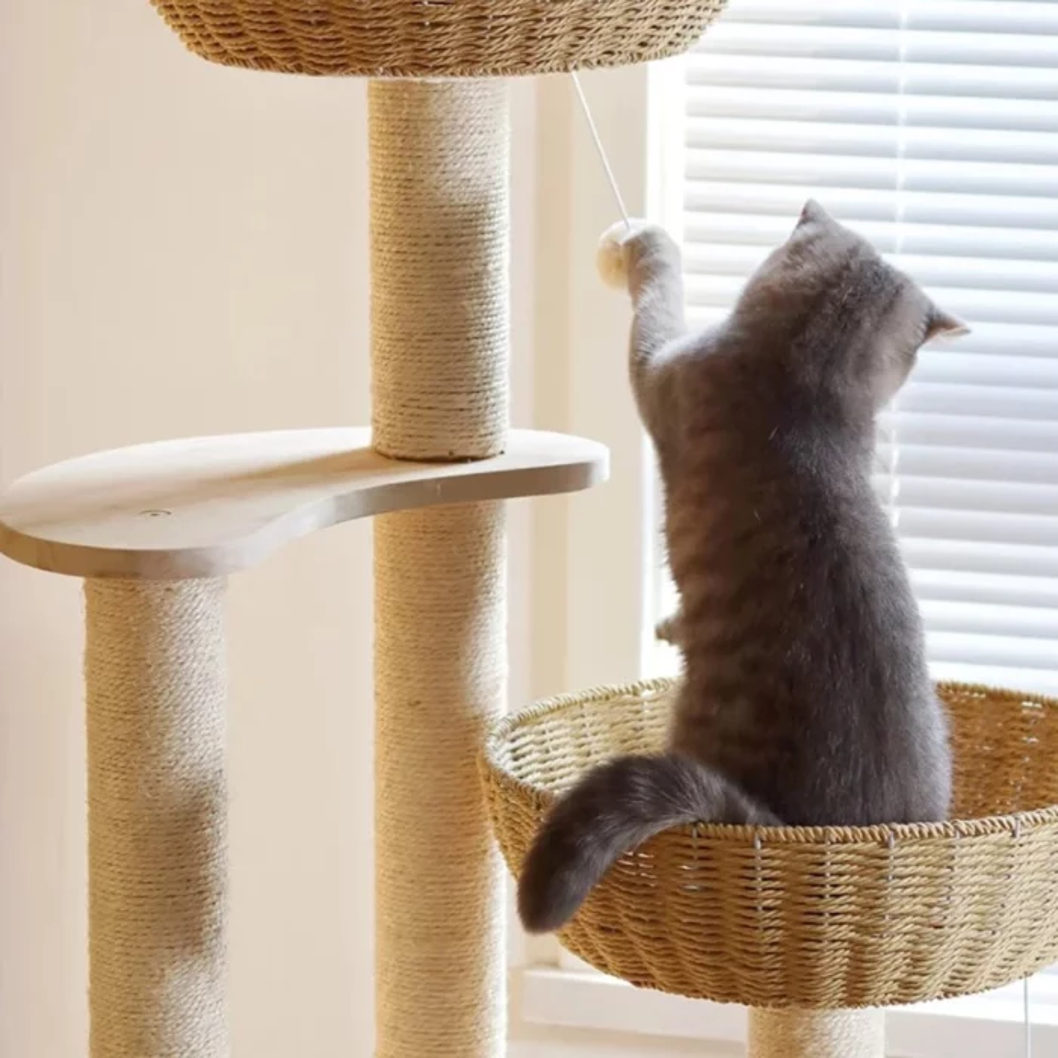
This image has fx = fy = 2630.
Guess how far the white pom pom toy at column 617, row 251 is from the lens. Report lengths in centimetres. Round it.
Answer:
approximately 166 centimetres
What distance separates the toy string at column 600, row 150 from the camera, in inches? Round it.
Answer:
approximately 66 inches
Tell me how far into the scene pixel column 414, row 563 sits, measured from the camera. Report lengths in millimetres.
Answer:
approximately 1600 millimetres
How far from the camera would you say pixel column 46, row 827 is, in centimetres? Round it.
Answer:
approximately 191 centimetres
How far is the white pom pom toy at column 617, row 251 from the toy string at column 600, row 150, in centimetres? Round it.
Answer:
approximately 7 centimetres
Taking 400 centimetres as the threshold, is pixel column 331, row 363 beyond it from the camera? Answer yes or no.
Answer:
no
